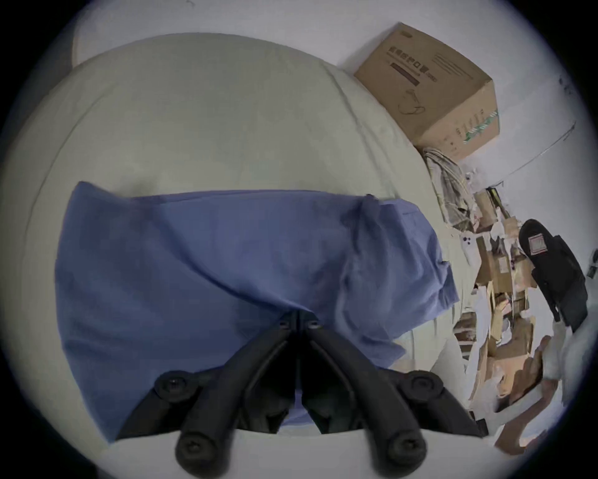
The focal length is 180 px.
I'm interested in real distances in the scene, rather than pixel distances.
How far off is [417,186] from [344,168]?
25.6cm

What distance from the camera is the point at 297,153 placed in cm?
18.9

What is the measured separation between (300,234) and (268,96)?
0.235 m

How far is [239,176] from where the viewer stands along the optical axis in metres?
0.145

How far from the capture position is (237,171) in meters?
0.146

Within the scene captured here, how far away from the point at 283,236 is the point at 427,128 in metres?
0.740

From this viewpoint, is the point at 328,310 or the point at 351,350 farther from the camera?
the point at 328,310

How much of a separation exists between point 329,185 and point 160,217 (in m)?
0.167

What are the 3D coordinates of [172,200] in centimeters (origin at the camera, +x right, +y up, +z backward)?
(-9.6, 3.0, -10.9)

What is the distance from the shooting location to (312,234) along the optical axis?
0.492ft

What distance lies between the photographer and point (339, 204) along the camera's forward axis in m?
0.177

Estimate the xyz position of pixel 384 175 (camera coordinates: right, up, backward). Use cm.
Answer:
(14.8, 11.3, -27.2)

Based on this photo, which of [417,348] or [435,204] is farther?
[435,204]

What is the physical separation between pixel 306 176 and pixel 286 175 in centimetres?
2.5

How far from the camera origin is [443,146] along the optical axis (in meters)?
0.557

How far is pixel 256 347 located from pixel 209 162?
0.149 metres

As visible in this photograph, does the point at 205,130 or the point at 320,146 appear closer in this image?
the point at 205,130

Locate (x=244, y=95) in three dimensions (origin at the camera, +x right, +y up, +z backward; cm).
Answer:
(-7.9, 21.0, -19.3)

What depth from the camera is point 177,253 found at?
9.9 centimetres

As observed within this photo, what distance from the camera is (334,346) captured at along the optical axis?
0.067m

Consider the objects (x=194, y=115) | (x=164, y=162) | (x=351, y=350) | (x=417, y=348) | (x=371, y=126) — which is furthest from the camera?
(x=371, y=126)

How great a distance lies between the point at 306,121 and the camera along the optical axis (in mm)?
225

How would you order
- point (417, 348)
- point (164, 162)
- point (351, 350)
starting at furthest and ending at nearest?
1. point (417, 348)
2. point (164, 162)
3. point (351, 350)
